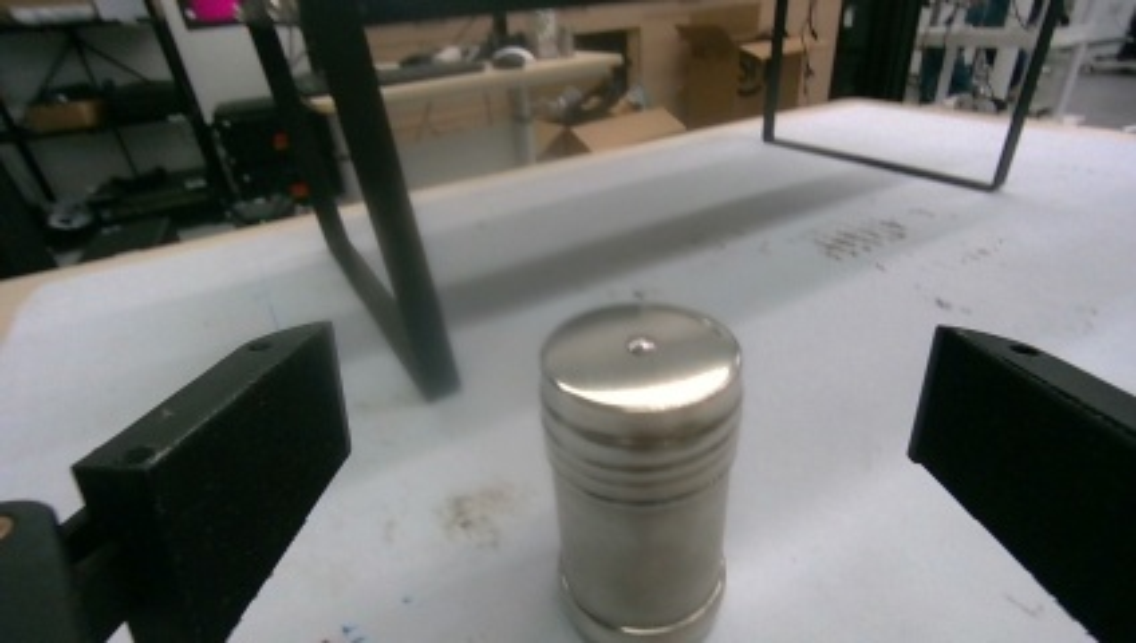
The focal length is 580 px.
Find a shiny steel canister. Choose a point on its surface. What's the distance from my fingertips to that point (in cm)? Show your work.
Where the fingertips would meet: pixel (618, 361), depth ≈ 11.4 cm
Shiny steel canister: pixel (641, 363), depth ≈ 11.4 cm
Forward = object depth - fingertip depth = 11.4 - 11.4 = 0.0 cm
Right of the fingertips ≈ 0.5 cm
Down from the fingertips ≈ 0.0 cm
Total distance = sqrt(forward^2 + right^2 + down^2) = sqrt(0.0^2 + 0.5^2 + 0.0^2) = 0.5 cm
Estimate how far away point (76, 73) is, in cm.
236.4
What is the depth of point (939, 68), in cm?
262.2
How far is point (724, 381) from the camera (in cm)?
10.7
